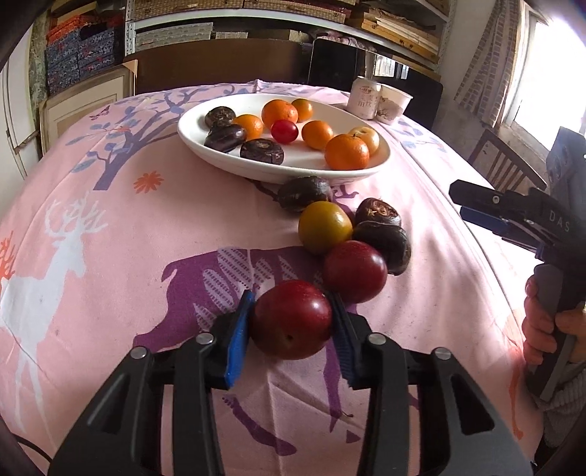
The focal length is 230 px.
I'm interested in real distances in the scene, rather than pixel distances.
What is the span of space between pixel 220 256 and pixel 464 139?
1.650 meters

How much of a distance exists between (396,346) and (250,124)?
0.231 m

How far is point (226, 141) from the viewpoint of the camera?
0.611ft

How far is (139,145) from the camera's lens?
226 mm

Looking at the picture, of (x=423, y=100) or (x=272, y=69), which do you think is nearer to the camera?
(x=272, y=69)

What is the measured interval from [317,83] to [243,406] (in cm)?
121.3

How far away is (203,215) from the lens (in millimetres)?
167

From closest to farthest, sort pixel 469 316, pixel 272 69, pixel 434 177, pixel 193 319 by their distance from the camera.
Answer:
pixel 193 319 < pixel 469 316 < pixel 434 177 < pixel 272 69

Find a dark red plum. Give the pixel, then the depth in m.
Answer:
[292, 319], 0.089 m

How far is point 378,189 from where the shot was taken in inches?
9.15

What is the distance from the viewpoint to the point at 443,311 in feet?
0.465

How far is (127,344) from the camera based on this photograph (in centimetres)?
9.6

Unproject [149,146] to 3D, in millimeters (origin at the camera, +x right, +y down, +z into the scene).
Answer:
(-176, -119, 225)

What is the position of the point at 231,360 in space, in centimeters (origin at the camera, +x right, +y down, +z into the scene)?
(-2.1, 4.2, 7.0)

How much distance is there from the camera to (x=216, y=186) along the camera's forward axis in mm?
191

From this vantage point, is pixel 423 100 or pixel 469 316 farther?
pixel 423 100

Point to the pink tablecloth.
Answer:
(110, 256)

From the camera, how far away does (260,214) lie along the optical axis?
177mm

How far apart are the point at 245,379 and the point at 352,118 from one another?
1.152ft
